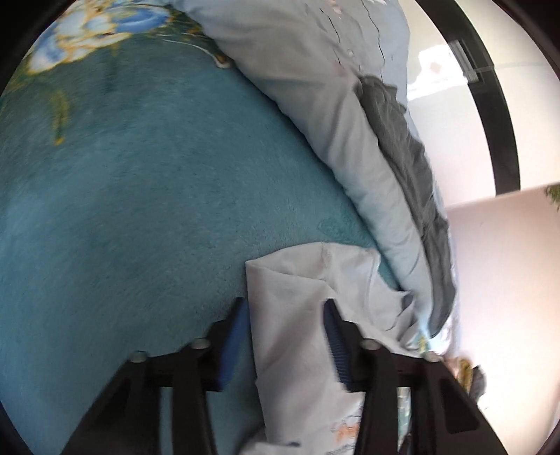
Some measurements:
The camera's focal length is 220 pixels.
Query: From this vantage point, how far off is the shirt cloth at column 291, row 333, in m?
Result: 0.143 m
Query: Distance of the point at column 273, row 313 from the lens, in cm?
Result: 14.2 cm
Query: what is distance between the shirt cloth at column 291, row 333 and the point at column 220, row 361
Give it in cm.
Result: 8.1 cm
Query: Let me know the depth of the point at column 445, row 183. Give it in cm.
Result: 120.7 cm
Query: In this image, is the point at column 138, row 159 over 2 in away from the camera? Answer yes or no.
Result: Yes
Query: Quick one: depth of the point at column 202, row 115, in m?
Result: 0.139 m
